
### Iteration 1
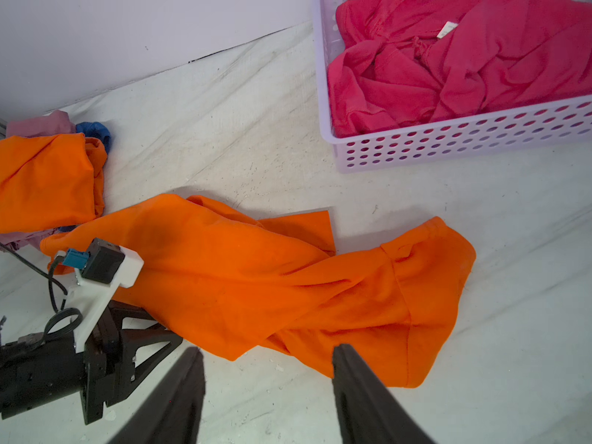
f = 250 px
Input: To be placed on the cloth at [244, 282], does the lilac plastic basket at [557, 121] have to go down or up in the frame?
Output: down
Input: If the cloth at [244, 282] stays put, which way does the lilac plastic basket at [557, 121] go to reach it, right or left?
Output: left

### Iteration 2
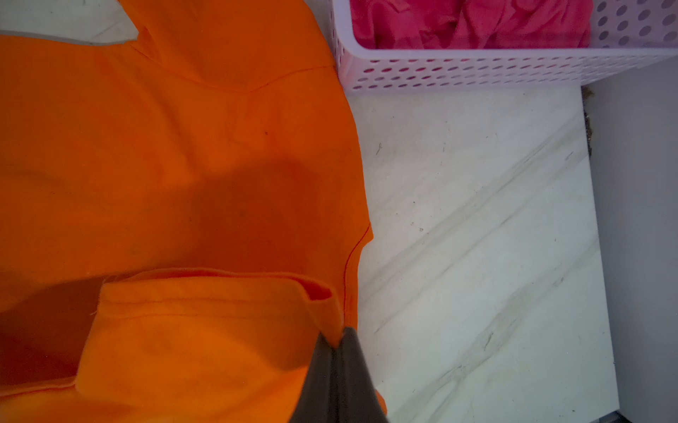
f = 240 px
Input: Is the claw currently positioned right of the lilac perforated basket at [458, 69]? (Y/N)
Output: N
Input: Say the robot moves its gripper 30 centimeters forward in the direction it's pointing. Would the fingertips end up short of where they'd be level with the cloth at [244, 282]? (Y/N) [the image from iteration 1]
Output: N
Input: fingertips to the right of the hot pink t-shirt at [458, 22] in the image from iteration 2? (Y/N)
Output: N
